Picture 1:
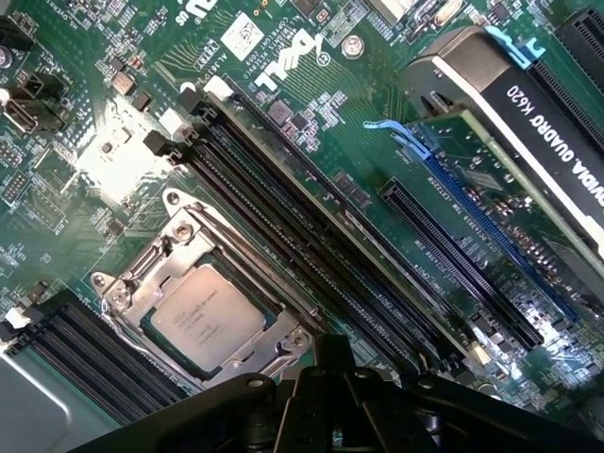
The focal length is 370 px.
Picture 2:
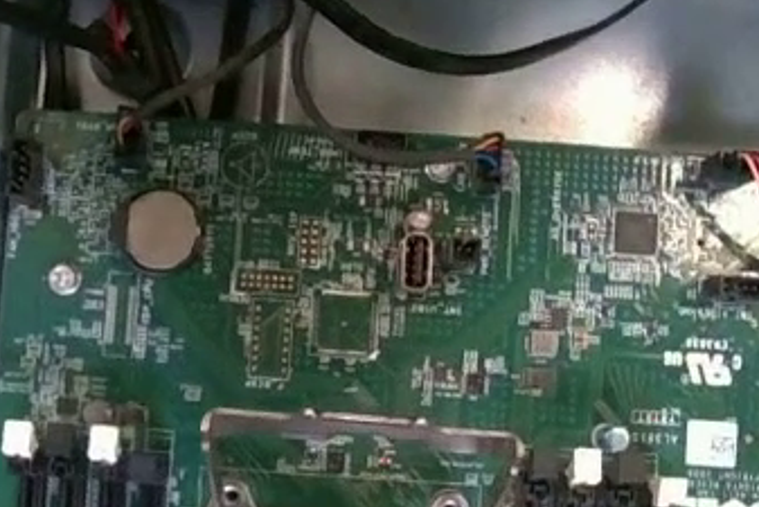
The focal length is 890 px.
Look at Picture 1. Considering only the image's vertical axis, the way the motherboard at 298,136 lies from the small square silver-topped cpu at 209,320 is up.
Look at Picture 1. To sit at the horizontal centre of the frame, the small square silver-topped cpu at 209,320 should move right.
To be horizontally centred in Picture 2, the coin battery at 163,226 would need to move right.
